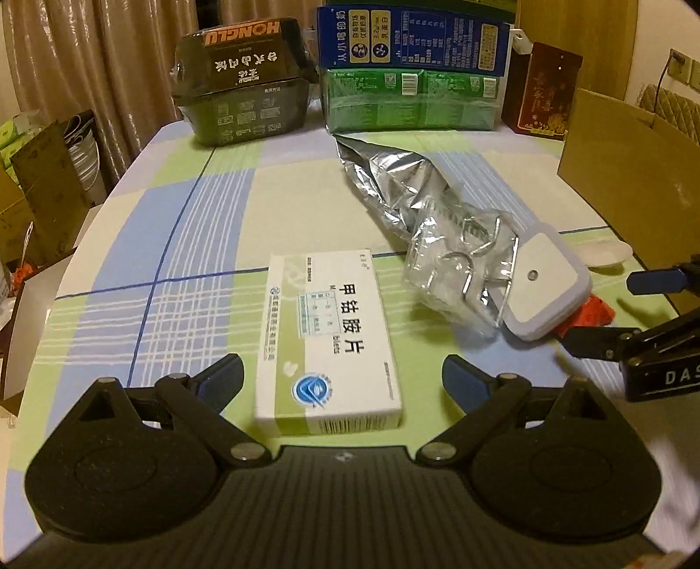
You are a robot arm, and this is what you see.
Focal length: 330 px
- Do you know how wide the medicine box near (x=328, y=342) is? Round it.
- 7 centimeters
- which is nearer, the table near (x=197, y=245) or the medicine box near (x=328, y=342)
- the medicine box
- Can you tell how far the silver bag near (x=394, y=184) is from the camera? Round it.
- 26 centimeters
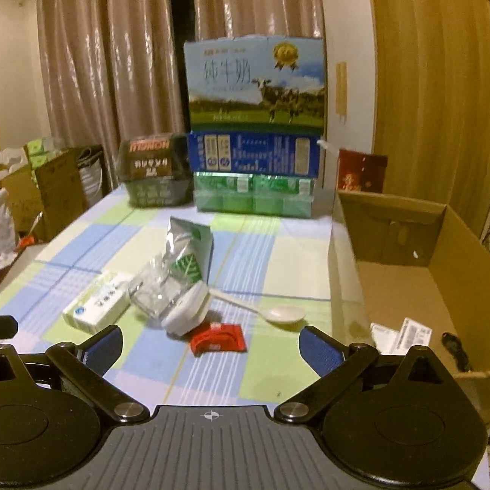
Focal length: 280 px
- which is nearer, the crumpled silver foil bag near (x=187, y=249) or the red packet near (x=217, y=339)
- the red packet
- Can you tell how far the small white case near (x=187, y=309) is from the camera? Round it.
- 32 centimeters
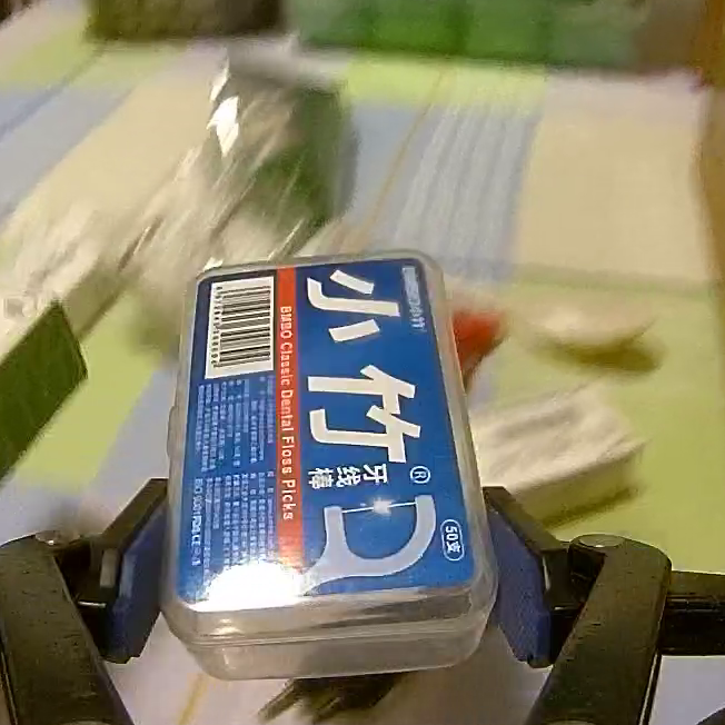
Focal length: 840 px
- which is nearer, the white spoon near (x=592, y=325) or the white carton near (x=564, y=445)
- the white carton
- Can you tell how far the blue label near (x=329, y=458) is from the camera? Round it.
- 12 centimeters
